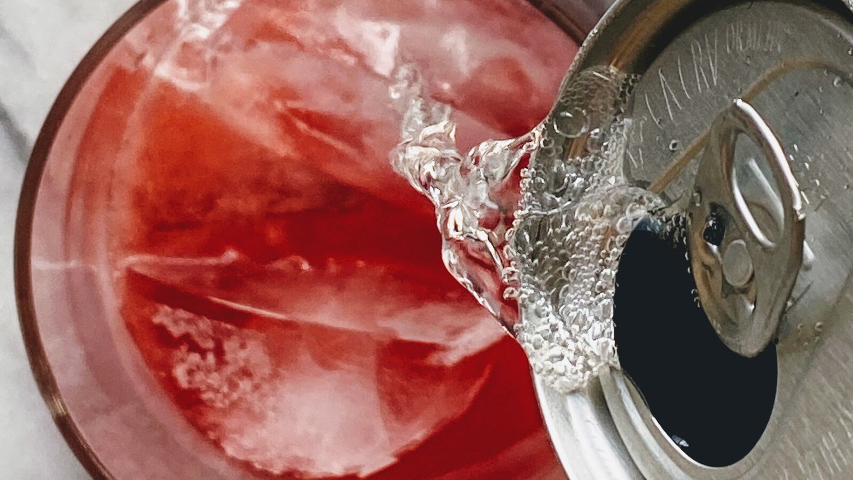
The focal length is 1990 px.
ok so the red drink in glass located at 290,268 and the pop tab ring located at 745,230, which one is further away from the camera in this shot red drink in glass
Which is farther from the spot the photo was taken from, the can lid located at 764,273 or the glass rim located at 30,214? glass rim
